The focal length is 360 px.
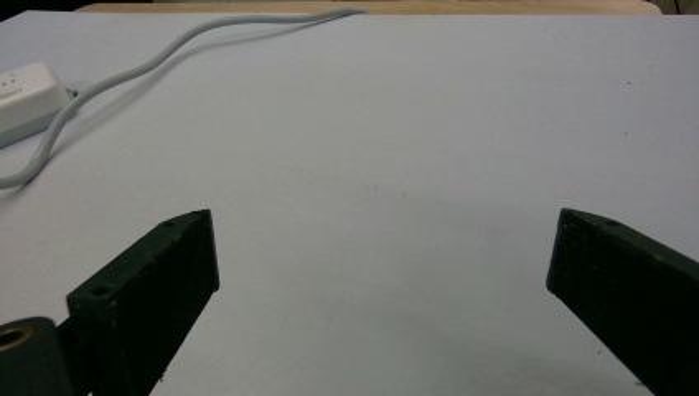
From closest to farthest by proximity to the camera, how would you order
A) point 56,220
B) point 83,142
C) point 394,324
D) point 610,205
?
point 394,324
point 610,205
point 56,220
point 83,142

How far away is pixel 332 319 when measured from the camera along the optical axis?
0.139 meters

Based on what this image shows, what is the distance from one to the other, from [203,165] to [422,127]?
0.134 m

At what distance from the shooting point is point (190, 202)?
19.6 cm

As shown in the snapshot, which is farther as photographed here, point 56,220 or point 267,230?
point 56,220

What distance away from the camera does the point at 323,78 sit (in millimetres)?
274

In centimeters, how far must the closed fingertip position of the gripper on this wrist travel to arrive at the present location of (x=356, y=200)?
6.9

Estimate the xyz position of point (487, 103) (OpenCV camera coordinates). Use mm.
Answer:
(87, -59, 224)

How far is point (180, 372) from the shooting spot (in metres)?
0.132

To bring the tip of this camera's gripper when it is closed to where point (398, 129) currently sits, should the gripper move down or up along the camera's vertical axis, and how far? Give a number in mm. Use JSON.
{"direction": "up", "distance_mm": 48}

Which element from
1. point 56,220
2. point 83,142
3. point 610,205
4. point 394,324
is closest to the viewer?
point 394,324

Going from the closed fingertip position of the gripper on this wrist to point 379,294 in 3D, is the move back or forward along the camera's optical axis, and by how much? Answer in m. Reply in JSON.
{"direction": "forward", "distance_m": 0.031}

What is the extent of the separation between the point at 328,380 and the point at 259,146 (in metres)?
0.147

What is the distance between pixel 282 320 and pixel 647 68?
26.8cm

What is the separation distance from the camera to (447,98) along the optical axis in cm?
23.4

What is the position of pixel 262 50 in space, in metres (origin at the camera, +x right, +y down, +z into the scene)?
(-0.078, -0.134, 0.325)

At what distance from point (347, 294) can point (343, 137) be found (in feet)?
0.345

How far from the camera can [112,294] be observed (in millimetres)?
57

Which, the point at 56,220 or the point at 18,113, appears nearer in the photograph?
the point at 56,220

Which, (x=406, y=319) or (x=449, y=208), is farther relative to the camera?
(x=449, y=208)

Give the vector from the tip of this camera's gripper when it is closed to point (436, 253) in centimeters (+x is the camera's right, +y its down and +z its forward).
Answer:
(2.8, 1.7, 4.1)

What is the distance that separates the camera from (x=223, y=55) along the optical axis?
328mm

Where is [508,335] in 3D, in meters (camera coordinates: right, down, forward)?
(0.057, 0.049, 0.126)

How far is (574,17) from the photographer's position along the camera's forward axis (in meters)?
0.293

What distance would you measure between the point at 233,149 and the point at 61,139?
0.143 meters

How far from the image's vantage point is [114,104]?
28.8 cm

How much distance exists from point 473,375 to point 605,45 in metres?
0.259
